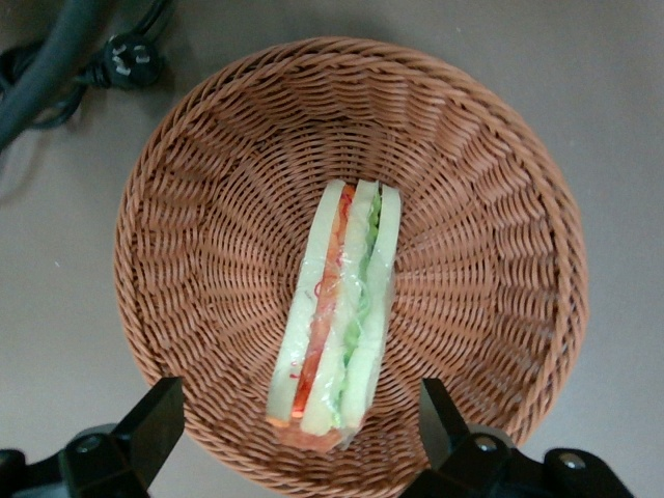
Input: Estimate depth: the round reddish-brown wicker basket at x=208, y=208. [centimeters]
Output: 30.0cm.
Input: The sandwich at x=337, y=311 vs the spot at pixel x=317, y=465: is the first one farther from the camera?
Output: Nope.
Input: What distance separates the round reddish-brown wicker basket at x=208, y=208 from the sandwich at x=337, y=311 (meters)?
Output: 0.151m.
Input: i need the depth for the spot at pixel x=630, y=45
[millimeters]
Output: 242mm.
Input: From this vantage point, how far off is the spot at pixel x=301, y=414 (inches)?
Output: 7.3in.
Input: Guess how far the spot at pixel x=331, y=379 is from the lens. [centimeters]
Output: 18.8cm.
